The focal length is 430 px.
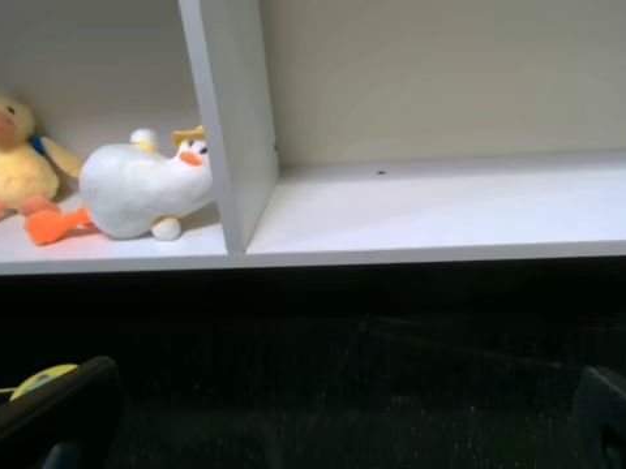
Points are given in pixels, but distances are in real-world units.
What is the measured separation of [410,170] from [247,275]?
8.07 inches

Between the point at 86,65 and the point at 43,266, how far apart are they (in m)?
0.218

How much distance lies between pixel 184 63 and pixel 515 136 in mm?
361

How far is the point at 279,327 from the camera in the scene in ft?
1.231

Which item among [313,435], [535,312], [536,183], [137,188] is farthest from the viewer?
[536,183]

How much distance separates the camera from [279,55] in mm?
434

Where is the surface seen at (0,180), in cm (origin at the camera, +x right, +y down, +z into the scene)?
(-29.7, -5.1, 41.3)

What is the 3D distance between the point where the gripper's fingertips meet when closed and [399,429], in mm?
210

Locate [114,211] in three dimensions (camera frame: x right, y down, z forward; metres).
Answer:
(-0.157, -0.018, 0.342)

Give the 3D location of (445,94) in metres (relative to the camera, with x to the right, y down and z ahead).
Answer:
(0.140, -0.148, 0.449)

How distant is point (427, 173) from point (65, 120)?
0.386m

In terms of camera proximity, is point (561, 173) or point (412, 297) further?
point (561, 173)

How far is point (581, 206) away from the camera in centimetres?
34.9

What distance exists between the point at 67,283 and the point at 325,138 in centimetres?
32.6

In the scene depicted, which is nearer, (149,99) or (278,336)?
(278,336)

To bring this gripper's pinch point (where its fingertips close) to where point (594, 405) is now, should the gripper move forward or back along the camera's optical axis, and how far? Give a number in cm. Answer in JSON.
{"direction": "back", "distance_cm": 2.3}

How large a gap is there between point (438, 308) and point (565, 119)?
0.264 m

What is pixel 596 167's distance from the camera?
1.390 feet

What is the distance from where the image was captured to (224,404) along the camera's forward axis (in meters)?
0.310

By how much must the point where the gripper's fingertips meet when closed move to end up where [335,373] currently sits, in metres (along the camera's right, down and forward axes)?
(0.014, 0.075, 0.225)

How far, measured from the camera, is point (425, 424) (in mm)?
279

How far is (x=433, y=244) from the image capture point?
0.310 metres

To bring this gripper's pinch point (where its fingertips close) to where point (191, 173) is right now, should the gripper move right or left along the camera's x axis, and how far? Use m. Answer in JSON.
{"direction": "left", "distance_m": 0.098}

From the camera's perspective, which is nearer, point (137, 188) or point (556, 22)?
point (137, 188)

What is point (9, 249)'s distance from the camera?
1.186ft

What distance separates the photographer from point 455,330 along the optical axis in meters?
0.351

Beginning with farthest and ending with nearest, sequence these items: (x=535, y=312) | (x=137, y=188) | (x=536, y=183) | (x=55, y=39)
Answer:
(x=55, y=39) → (x=536, y=183) → (x=535, y=312) → (x=137, y=188)
